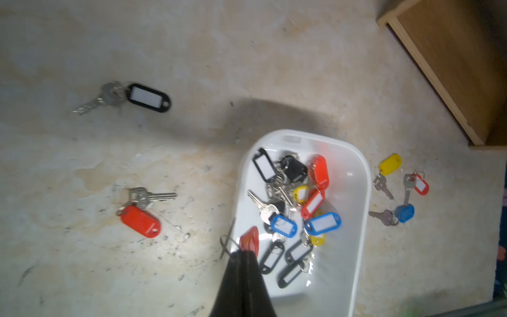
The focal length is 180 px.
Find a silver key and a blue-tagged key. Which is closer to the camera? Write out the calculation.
Silver key: pixel (381, 182), depth ≈ 30.2 cm
Blue-tagged key: pixel (326, 222), depth ≈ 25.1 cm
Comparison: 25.1 < 30.2
Closer: blue-tagged key
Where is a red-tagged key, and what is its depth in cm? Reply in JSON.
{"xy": [136, 218], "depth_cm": 20.4}
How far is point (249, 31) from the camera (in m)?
0.23
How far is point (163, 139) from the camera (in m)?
0.21
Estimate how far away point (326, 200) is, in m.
0.27
